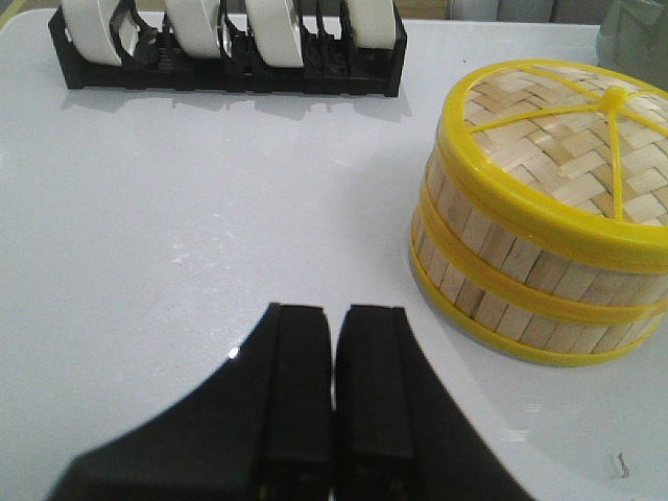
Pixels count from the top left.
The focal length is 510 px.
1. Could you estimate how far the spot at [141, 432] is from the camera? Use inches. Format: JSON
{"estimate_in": 2.8}
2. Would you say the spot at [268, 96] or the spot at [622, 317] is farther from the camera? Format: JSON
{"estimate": "spot at [268, 96]"}
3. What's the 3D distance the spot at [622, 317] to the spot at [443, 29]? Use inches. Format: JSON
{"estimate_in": 23.1}
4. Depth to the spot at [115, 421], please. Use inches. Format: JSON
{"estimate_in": 13.4}
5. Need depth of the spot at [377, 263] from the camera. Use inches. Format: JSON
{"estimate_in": 18.0}
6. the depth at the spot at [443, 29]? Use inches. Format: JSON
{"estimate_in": 31.8}
